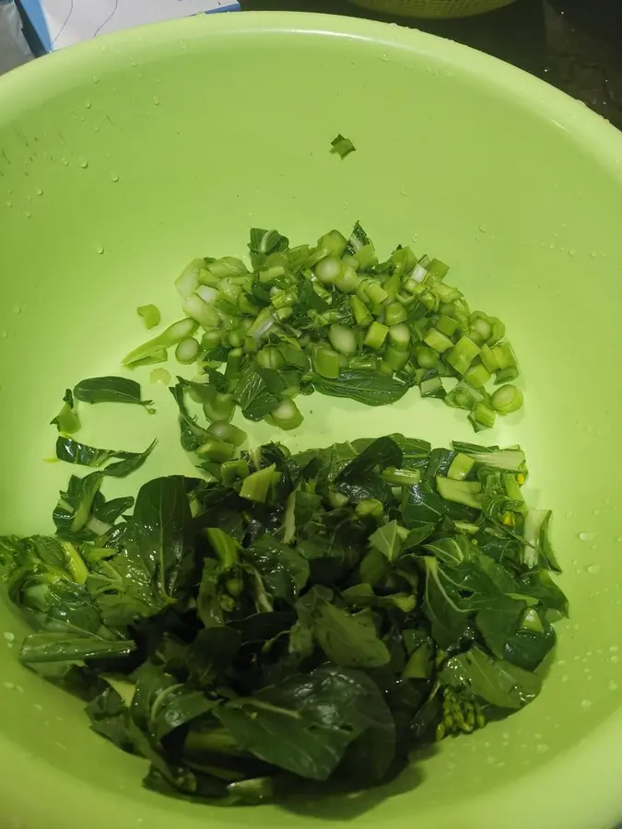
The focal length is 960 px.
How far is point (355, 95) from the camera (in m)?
0.536
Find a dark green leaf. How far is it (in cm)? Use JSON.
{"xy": [306, 719], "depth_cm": 40.3}
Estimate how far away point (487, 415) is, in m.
0.563
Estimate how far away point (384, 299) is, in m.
0.562
